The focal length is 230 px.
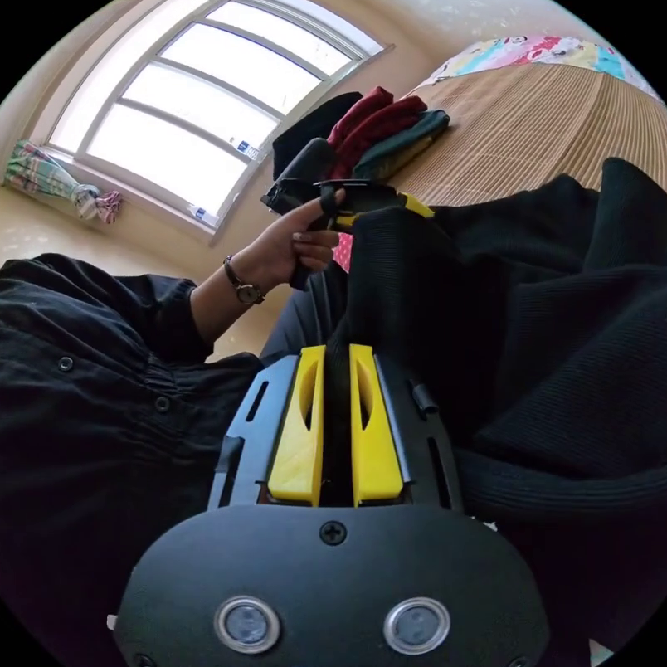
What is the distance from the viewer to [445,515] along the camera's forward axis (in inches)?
1.66

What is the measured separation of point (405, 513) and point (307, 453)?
0.04 metres

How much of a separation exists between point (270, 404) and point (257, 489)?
3.3 centimetres

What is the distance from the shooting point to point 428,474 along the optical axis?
0.06 m

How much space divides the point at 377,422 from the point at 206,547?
0.211 feet

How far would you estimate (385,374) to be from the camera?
0.10 metres

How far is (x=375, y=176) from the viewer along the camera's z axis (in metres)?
0.47

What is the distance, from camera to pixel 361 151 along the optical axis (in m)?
0.44

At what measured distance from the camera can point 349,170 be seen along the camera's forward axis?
0.49 metres

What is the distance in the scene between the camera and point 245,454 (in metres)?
0.07

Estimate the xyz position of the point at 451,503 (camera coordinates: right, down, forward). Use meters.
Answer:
(0.034, 0.048, 0.050)

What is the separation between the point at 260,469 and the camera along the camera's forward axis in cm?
6.0

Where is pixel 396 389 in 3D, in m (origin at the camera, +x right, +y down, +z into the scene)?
(0.025, 0.022, 0.089)

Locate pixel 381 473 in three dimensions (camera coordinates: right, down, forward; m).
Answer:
(0.014, 0.041, 0.060)

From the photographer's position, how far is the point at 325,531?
0.04 metres

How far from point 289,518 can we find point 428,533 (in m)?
0.03

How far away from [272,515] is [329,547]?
0.02 m
